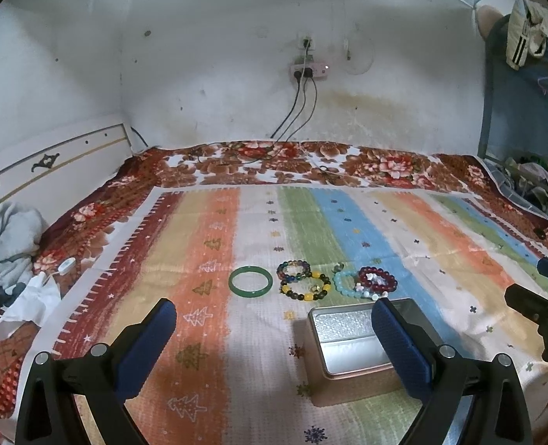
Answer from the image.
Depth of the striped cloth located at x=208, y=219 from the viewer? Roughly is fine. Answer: 0.59 meters.
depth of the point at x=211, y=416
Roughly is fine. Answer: 0.18 meters.
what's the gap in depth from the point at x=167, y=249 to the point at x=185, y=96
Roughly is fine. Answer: 0.58 meters.
